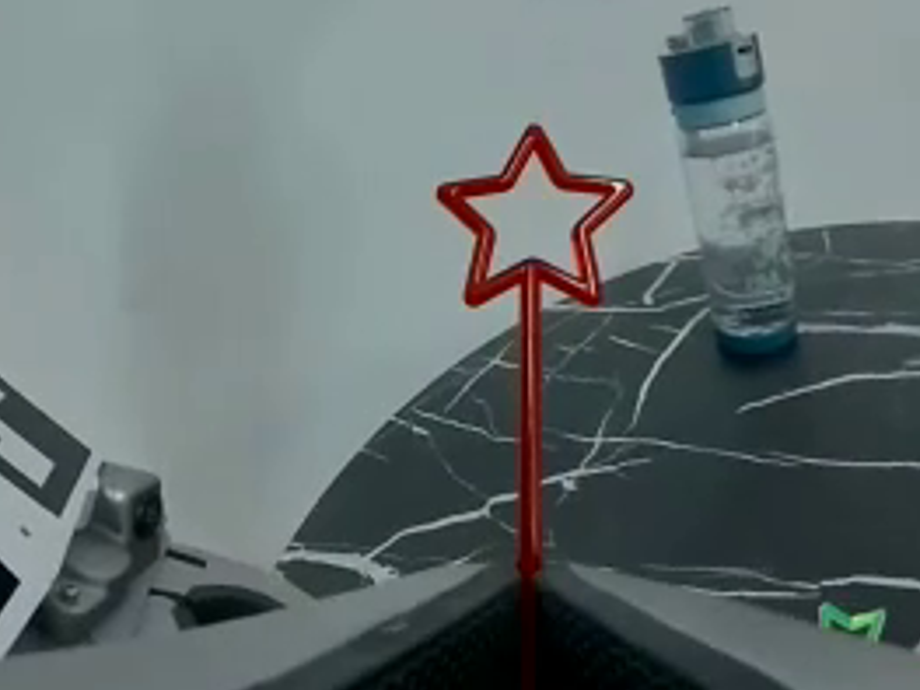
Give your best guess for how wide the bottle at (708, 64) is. 65 mm
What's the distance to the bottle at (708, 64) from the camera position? 315 mm
